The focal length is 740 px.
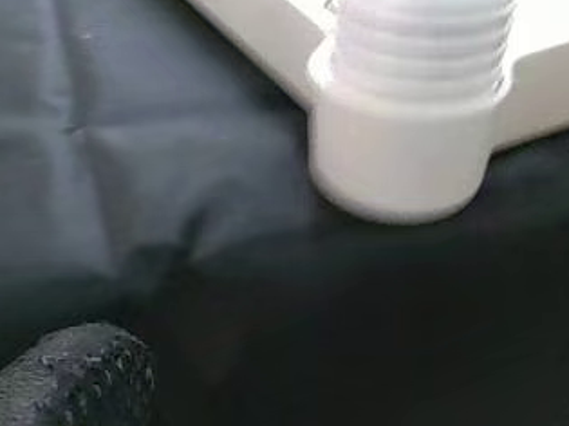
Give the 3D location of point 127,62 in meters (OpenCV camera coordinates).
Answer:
(-0.051, -0.049, 0.247)

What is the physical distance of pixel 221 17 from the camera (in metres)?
0.267

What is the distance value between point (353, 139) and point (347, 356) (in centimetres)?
5.5

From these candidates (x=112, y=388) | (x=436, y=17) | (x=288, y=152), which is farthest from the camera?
(x=288, y=152)

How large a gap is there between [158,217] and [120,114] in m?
0.050

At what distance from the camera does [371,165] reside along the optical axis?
18.2 centimetres

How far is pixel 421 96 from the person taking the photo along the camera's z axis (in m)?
0.173

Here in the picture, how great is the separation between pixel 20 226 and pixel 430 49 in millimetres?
106

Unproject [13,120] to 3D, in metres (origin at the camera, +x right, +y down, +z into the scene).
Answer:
(-0.078, -0.026, 0.218)

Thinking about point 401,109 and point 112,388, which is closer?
point 112,388

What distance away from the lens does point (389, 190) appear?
0.597 feet

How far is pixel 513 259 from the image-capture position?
18.6 centimetres

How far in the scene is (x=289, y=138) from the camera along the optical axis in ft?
0.694

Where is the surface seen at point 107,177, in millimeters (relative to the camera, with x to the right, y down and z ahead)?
(-47, -9, 197)

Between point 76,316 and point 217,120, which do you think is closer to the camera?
point 76,316

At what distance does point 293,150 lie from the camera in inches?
8.13

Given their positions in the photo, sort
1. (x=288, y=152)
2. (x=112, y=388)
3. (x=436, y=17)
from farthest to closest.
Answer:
(x=288, y=152) > (x=436, y=17) > (x=112, y=388)

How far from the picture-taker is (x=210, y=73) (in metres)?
0.242

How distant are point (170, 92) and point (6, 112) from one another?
0.048m

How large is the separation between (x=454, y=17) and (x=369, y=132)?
1.33 inches

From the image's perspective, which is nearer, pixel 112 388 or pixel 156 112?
pixel 112 388

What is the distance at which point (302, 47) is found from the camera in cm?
22.9

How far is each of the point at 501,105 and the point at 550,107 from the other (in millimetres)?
33
